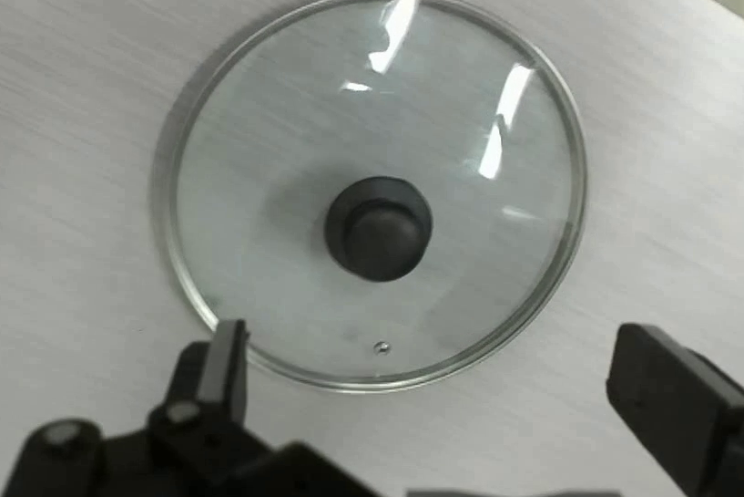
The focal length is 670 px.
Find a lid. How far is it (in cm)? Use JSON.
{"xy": [378, 190], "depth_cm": 37.0}
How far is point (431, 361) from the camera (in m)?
0.45
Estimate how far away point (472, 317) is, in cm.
43.5
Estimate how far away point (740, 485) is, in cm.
9.2
